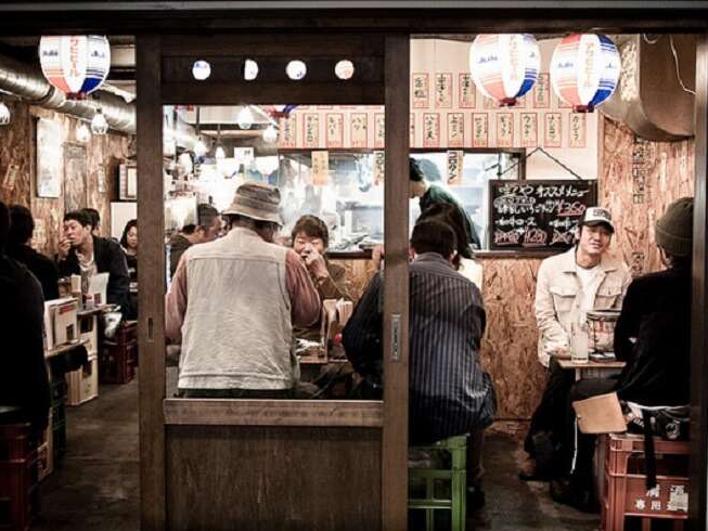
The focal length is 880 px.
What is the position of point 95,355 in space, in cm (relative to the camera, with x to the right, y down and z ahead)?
(-305, 107, 1038)

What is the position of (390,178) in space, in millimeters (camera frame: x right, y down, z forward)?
(190, -449, 4499)

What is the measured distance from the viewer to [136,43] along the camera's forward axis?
4.59 m

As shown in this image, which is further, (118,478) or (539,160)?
(539,160)

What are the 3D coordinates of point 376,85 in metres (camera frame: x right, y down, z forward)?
(0.12, -0.94, 4.55)

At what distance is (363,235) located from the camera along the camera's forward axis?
20.9ft

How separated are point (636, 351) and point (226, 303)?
2.77 meters

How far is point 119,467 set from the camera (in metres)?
7.60

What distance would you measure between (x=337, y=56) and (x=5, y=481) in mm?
3597

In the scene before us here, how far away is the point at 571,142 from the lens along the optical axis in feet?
29.4

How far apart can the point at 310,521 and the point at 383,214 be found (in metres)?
1.72

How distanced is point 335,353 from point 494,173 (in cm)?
452

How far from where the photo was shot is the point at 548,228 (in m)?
8.99

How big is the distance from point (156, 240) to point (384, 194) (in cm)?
122

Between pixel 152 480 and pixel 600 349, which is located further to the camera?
pixel 600 349

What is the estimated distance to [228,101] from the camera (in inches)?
182

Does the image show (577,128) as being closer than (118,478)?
No

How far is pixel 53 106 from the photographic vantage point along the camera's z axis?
11018 millimetres

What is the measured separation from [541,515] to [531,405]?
2675 mm

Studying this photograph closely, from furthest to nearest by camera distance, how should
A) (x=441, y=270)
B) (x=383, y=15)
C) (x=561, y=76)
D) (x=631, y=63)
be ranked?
1. (x=631, y=63)
2. (x=561, y=76)
3. (x=441, y=270)
4. (x=383, y=15)

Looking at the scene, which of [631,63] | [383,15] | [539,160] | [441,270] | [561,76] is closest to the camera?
[383,15]

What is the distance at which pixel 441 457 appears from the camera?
17.6 ft

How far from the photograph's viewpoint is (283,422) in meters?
4.67
